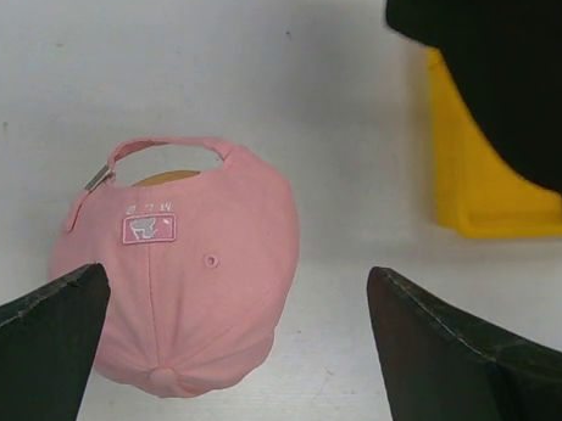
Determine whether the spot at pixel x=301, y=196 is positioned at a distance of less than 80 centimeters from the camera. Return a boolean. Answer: True
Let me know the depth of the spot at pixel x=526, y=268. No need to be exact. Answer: 58 centimeters.
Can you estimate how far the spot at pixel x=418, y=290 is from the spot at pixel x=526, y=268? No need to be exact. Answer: 53 centimeters.
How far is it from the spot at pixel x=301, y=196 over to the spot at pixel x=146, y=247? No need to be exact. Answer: 29 centimeters.
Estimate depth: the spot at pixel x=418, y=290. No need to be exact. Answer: 12 centimeters.
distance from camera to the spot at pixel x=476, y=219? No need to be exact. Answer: 57 centimeters.
